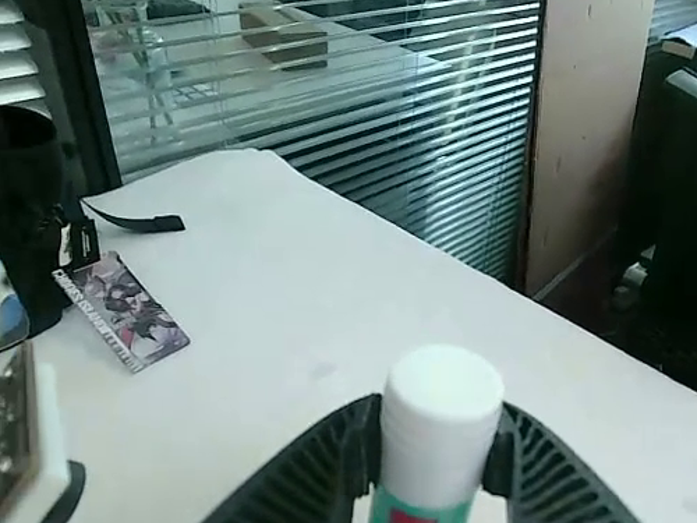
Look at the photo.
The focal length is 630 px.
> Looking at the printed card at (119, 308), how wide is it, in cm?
Roughly 4.3 cm.
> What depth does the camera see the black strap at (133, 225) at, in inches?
Maybe 21.1 in.
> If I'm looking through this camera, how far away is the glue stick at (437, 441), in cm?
It's about 12.1 cm away.
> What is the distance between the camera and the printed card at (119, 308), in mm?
Looks like 421 mm.
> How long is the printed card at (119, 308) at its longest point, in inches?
3.0 in or so.
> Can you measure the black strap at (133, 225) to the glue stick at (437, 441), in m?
I get 0.496 m.
